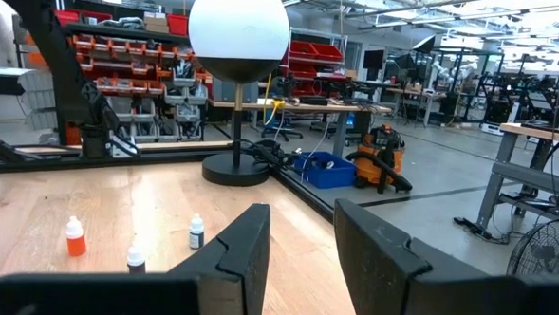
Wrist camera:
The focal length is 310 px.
<question>Can you tell me which is farther away, the orange bottle located at x=75, y=236 or the white globe lamp located at x=238, y=28?</question>
<answer>The white globe lamp.</answer>
<question>quick check: the spot at pixel x=374, y=171 or the spot at pixel x=230, y=148 closer to cam?</question>
<answer>The spot at pixel x=230, y=148.</answer>
<question>For this image, is the spot at pixel x=423, y=111 less than 8700 mm away from the camera? Yes or no?</question>
<answer>Yes.</answer>
<question>Does the spot at pixel x=500, y=231 appear deeper in the image than the spot at pixel x=205, y=63? Yes or no?</question>
<answer>Yes.</answer>
<question>So which is further, the spot at pixel x=316, y=254 or the spot at pixel x=358, y=46?</question>
<answer>The spot at pixel x=358, y=46.</answer>
<question>What is the direct line distance between the white globe lamp located at x=238, y=28 and the orange bottle located at x=75, y=236?</question>
<answer>417 mm.</answer>
